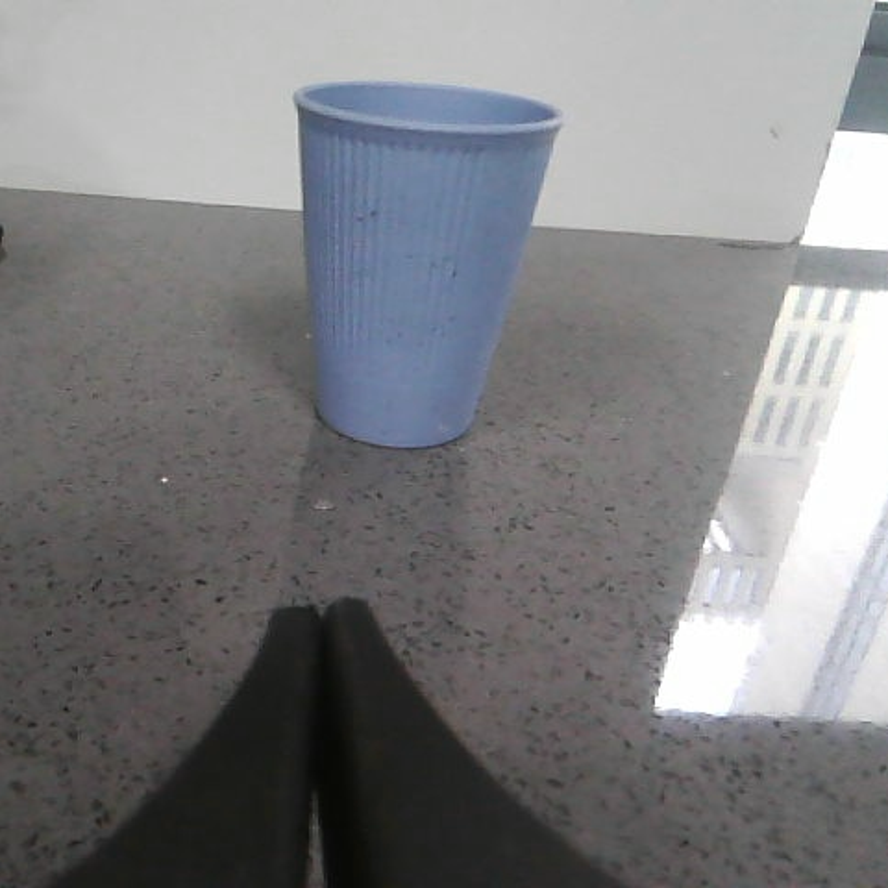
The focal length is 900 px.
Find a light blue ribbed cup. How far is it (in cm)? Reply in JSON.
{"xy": [424, 176], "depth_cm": 24.9}
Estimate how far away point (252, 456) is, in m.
0.294
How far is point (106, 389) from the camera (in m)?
0.329
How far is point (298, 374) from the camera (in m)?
0.351
